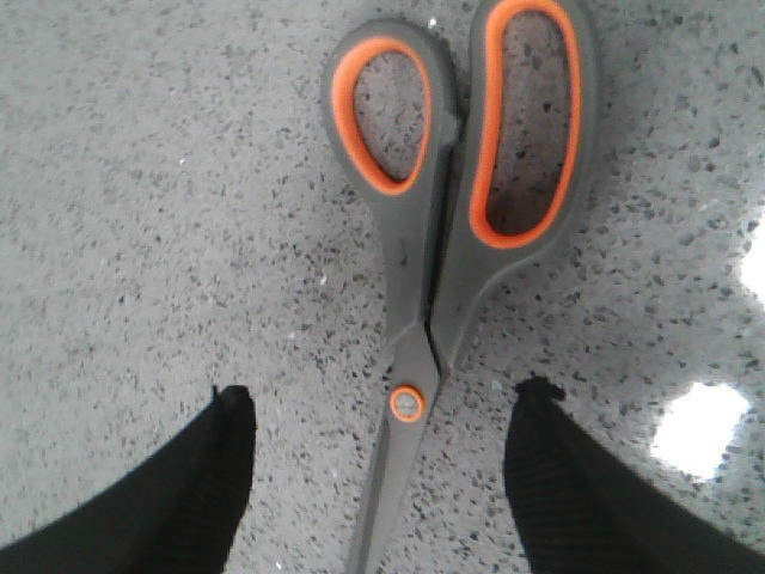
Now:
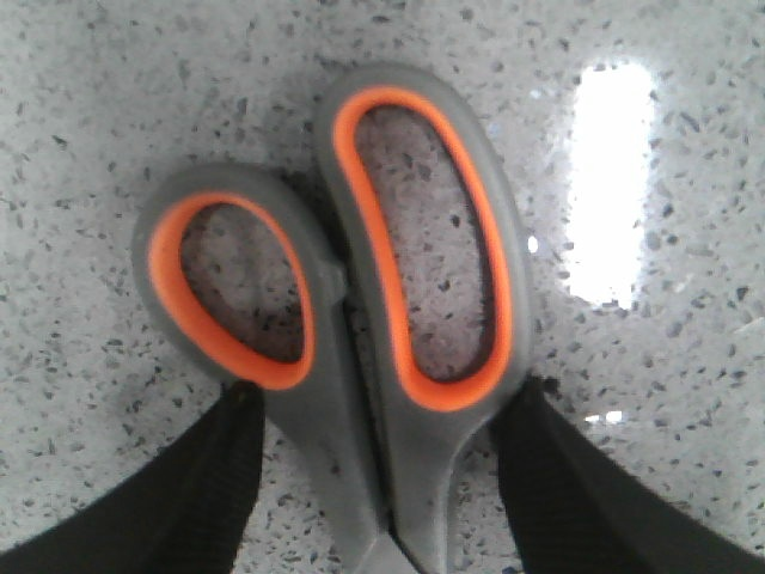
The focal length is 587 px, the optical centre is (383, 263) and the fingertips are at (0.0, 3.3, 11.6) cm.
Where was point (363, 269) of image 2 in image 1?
[473, 125]
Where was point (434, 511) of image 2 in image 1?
[460, 317]
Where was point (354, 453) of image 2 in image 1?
[421, 256]
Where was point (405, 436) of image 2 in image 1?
[458, 255]
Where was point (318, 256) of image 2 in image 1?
[444, 106]
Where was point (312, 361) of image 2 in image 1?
[413, 182]
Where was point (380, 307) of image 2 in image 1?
[475, 157]
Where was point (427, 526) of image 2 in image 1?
[451, 325]
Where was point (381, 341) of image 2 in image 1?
[466, 182]
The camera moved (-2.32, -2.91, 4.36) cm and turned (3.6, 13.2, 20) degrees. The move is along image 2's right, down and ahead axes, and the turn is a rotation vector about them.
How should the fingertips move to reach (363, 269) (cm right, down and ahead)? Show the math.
In image 1: (473, 125)
Lens distortion: small
Without the rotation = (473, 125) rotated by (-3.6, -13.2, -20) degrees = (294, 164)
Disparity in y = 164 - 269 = -105 px
Pixels from centre = 164 - 263 = -99 px
Depth = (focal length * move down - pixels from centre * move ahead) / disparity = (587 * (-2.91) - (-99) * 4.36) / (-105) = (-1708.17 - (-431.64)) / (-105) = -1276.53 / (-105) = 12.2 cm
Right of the camera = (x - centre x) * depth / focal length = (363 - 383) * 12.2 / 587 = -0.4 cm
Down from the camera = (y - centre y) * depth / focal length = (269 - 263) * 12.2 / 587 = 0.1 cm
Offset = (right, down, depth) - fingertips = (-0.4, 0.1, 12.2) - (0.0, 3.3, 11.6) = (-0.4, -3.2, 0.6) cm
Between the fingers? no
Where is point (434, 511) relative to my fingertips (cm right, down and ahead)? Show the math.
In image 1: (460, 317)
Lens distortion: small
Without the rotation = (460, 317) rotated by (-3.6, -13.2, -20) degrees = (347, 347)
Disparity in y = 347 - 511 = -164 px
Pixels from centre = 347 - 263 = 84 px
Depth = (focal length * move down - pixels from centre * move ahead) / disparity = (587 * (-2.91) - 84 * 4.36) / (-164) = (-1708.17 - 366.24) / (-164) = -2074.41 / (-164) = 12.6 cm
Right of the camera = (x - centre x) * depth / focal length = (434 - 383) * 12.6 / 587 = 1.1 cm
Down from the camera = (y - centre y) * depth / focal length = (511 - 263) * 12.6 / 587 = 5.3 cm
Offset = (right, down, depth) - fingertips = (1.1, 5.3, 12.6) - (0.0, 3.3, 11.6) = (1.1, 2.0, 1.0) cm
Between the fingers? no
